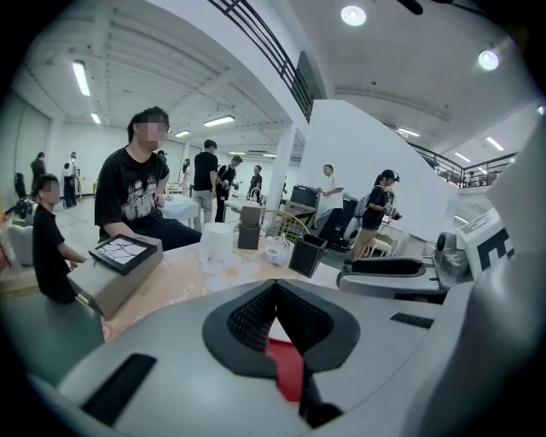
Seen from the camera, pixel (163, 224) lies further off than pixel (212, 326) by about 0.61 metres.
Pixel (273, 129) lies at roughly 2.95 metres from the camera.
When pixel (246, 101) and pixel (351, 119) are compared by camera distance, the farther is pixel (351, 119).
